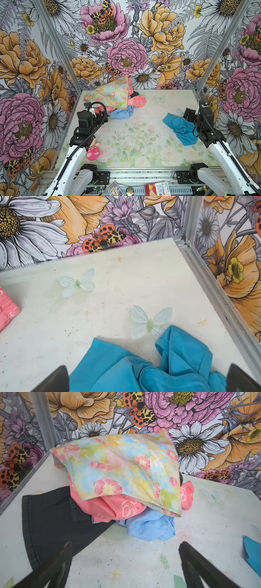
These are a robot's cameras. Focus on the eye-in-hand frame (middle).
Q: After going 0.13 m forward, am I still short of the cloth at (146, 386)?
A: no
